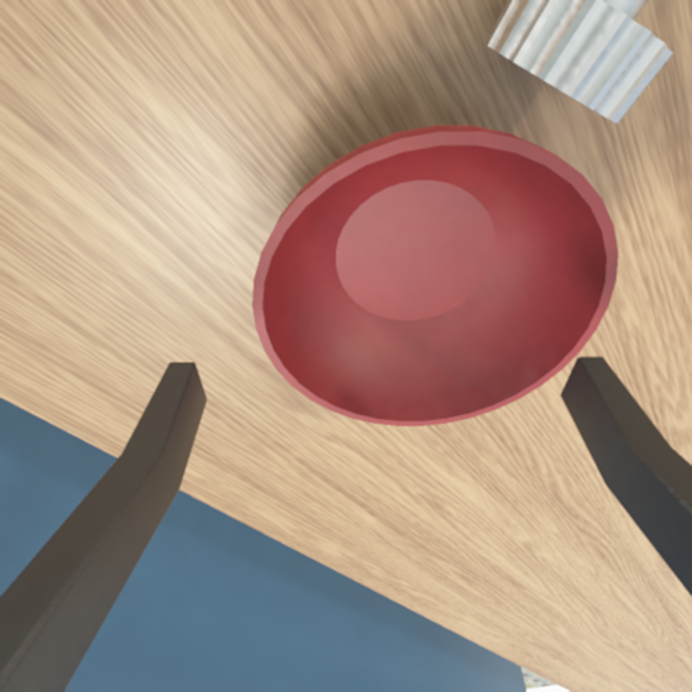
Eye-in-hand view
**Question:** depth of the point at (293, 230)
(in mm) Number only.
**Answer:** 132

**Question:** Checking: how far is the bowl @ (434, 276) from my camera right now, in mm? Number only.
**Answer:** 165

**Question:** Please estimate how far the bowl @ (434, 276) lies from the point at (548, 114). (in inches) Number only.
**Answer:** 2.4

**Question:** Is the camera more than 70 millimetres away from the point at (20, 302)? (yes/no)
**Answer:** Yes

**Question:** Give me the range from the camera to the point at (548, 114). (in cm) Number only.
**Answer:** 13.2

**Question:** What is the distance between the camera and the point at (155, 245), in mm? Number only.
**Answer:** 159

